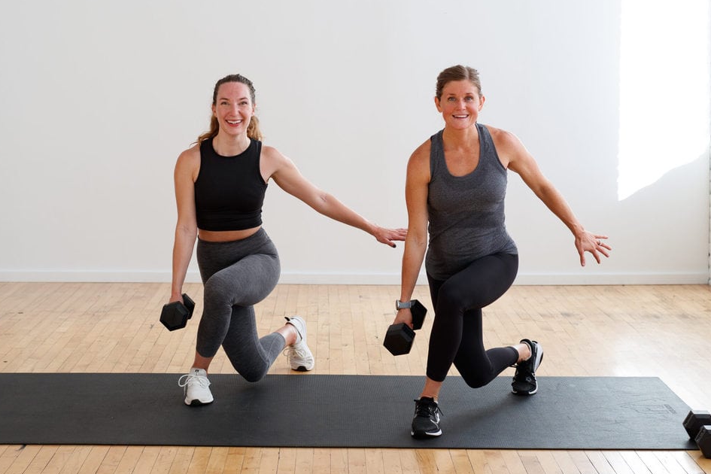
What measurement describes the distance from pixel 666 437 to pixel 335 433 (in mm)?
1169

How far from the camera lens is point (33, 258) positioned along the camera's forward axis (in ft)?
21.3

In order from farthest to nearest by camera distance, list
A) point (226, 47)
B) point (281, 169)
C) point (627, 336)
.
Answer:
point (226, 47), point (627, 336), point (281, 169)

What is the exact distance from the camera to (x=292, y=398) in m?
3.96

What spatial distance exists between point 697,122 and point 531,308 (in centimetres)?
176

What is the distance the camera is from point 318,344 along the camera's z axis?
16.1ft

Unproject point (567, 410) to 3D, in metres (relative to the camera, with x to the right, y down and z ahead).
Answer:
(0.81, 0.66, 3.82)

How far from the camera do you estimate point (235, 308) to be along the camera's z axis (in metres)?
3.92

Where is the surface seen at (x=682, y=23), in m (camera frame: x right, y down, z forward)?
(2.08, -1.35, 6.27)

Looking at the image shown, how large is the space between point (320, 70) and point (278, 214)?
0.97 metres

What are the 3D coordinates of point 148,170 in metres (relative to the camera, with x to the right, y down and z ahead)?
(-1.34, -0.43, 6.44)

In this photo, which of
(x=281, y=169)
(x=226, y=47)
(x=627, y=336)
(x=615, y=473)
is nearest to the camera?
(x=615, y=473)

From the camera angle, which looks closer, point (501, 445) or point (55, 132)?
point (501, 445)

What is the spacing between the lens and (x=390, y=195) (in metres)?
6.47

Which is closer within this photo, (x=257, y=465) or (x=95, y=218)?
(x=257, y=465)

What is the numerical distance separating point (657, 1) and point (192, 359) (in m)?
3.76

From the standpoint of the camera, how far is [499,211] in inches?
146

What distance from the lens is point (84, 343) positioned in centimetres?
488

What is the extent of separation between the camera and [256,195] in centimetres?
400

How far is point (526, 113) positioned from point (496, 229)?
9.32ft

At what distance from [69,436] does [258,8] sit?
3.53m

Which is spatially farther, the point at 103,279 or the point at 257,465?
the point at 103,279

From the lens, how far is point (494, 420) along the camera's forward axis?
371 centimetres
